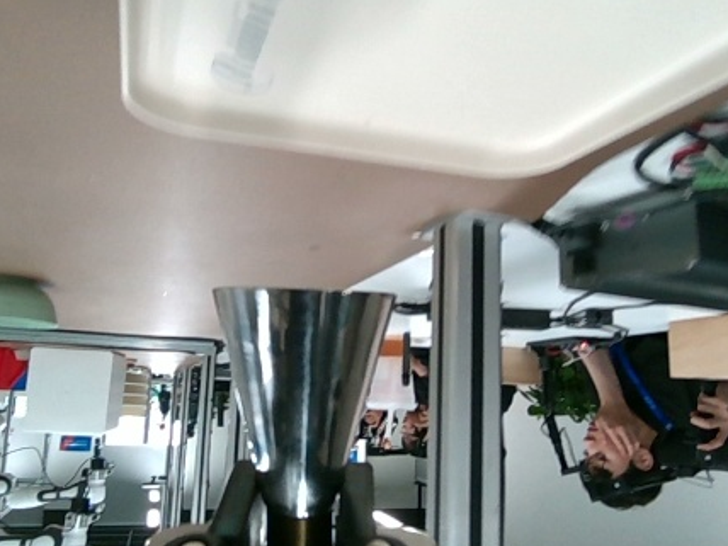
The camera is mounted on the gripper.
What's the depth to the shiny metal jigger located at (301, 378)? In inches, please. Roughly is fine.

Approximately 5 in.

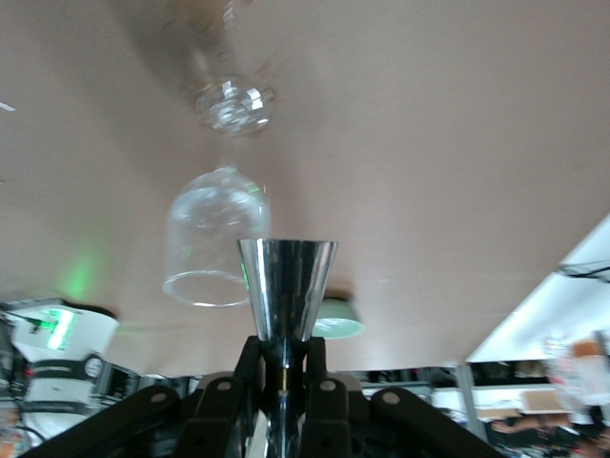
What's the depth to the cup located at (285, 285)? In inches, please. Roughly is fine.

Approximately 5 in.

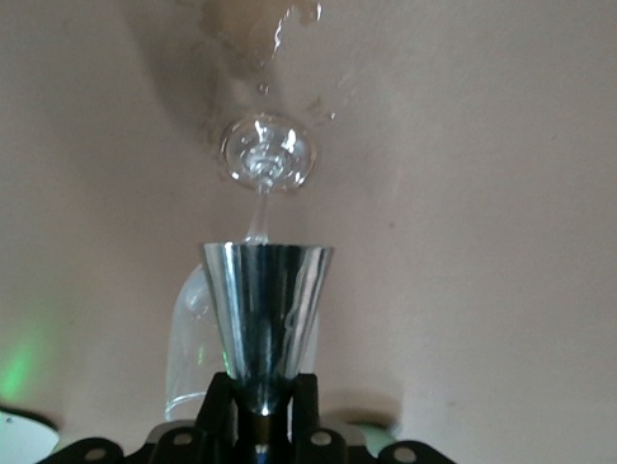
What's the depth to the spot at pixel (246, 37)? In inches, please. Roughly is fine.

Approximately 12 in.

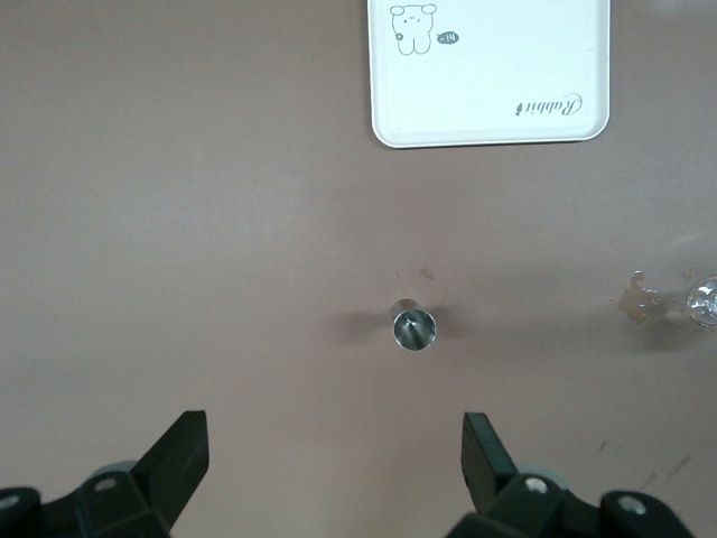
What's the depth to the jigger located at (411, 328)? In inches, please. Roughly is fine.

Approximately 19 in.

